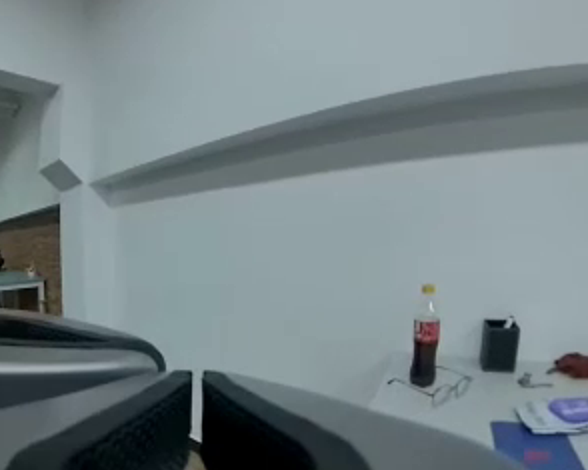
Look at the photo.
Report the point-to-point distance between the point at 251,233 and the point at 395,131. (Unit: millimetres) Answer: 644
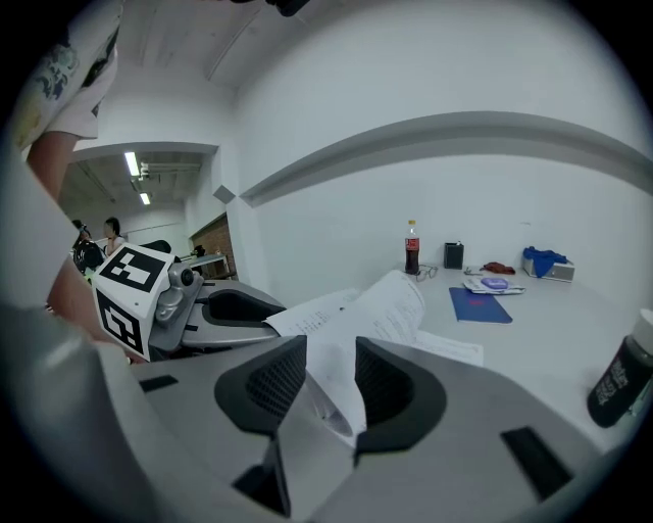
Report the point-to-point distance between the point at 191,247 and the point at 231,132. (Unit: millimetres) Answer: 4715
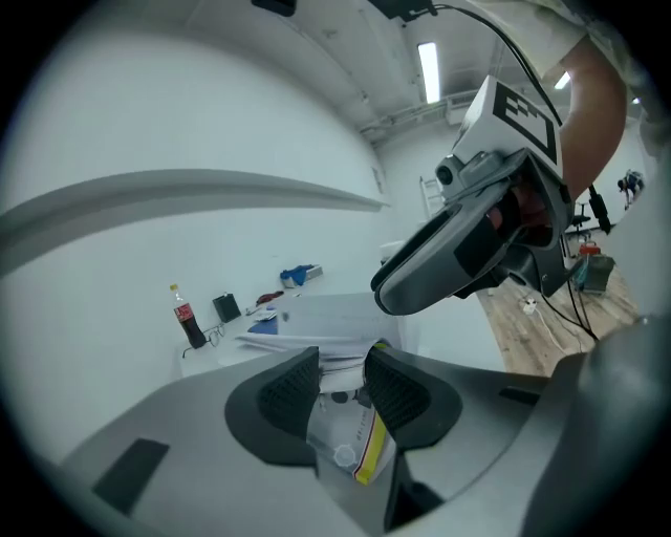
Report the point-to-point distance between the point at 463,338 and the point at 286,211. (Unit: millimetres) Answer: 1340
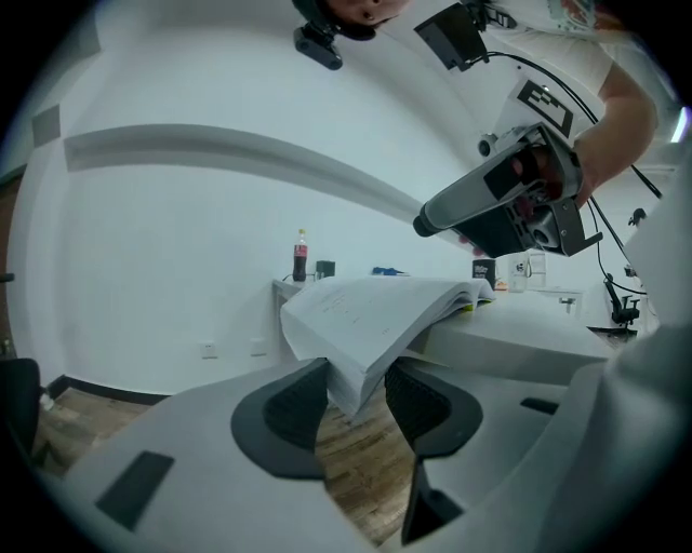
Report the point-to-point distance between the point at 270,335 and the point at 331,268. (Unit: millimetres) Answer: 541
